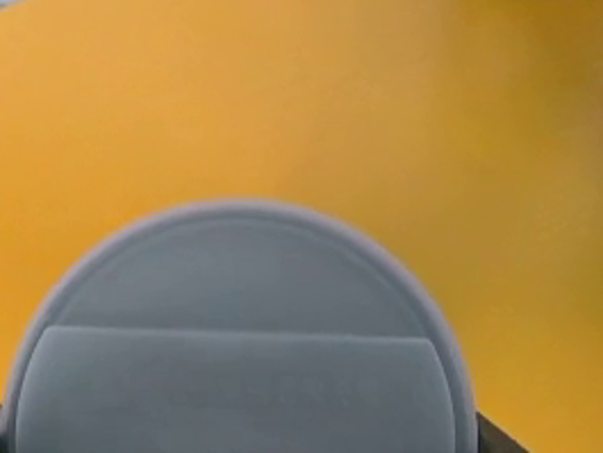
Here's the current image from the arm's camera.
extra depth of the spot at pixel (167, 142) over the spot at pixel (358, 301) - 6.8 inches.
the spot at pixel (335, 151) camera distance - 11.2 inches.
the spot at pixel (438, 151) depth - 11.1 inches.
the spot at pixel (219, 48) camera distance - 12.0 inches.
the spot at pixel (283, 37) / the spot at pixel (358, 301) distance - 8.0 inches.
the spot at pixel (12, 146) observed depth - 11.4 inches.
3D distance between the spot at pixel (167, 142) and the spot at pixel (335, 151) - 2.1 inches.
